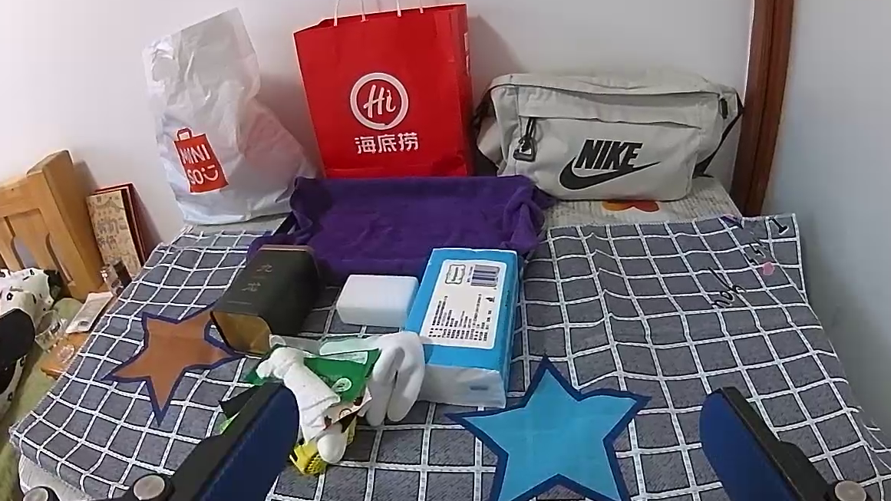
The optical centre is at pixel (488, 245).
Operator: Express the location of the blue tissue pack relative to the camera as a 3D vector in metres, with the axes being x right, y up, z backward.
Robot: -0.033, -0.054, -0.413
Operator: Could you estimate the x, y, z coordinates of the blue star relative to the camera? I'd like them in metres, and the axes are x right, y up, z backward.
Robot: 0.045, -0.150, -0.360
